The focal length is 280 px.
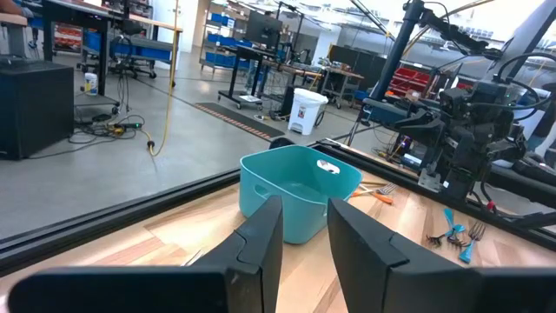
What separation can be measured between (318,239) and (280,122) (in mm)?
4429

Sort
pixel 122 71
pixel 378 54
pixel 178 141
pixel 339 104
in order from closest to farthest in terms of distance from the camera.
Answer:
1. pixel 178 141
2. pixel 122 71
3. pixel 378 54
4. pixel 339 104

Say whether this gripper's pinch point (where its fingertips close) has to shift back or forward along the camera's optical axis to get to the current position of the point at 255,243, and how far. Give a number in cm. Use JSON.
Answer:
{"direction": "back", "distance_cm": 4.2}

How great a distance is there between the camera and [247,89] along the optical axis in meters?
5.642

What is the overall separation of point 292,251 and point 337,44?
18.171 ft

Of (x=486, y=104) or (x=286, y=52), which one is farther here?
(x=286, y=52)

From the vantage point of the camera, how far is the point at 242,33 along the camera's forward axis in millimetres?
4881

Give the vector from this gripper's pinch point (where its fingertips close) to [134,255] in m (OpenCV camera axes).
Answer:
(-0.168, 0.084, 0.193)

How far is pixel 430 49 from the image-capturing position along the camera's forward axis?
14.996 ft

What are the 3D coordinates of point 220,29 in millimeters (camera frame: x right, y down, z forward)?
(-1090, -2364, 5076)

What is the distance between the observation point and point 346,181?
1.689 feet

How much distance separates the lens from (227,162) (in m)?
2.835

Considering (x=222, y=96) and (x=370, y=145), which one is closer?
(x=370, y=145)

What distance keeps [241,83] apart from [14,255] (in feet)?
18.908

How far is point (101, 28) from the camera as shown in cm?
292.1

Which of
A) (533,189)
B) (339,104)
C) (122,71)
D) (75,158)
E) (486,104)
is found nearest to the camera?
(486,104)

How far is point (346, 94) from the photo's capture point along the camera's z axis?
5602mm

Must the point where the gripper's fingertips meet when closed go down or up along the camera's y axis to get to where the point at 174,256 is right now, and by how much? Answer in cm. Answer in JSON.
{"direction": "down", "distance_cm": 9.0}

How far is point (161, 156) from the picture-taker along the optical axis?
2.577 m

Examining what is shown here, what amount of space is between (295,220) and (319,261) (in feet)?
0.206

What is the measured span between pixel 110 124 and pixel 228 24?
9.818 feet

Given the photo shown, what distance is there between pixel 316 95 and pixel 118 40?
2.956 metres

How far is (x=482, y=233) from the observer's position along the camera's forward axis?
0.574 m

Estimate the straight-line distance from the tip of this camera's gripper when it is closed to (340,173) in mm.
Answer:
428

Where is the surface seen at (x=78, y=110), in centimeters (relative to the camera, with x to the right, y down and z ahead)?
(-210.7, -50.9, 290.8)

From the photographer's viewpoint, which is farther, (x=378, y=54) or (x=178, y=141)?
(x=378, y=54)

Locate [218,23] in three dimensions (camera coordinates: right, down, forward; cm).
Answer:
(-110.1, -243.0, 498.2)
